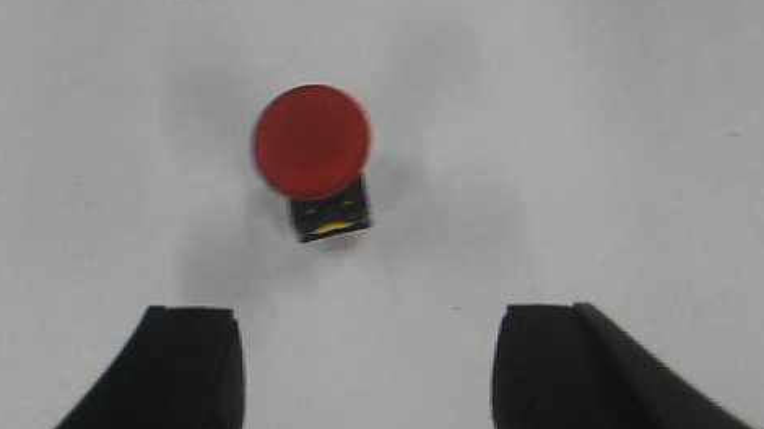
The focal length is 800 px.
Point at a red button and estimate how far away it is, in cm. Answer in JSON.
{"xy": [311, 142], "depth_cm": 25.4}
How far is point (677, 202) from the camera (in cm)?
32.5
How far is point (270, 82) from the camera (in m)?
0.34
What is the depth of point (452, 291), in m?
0.32
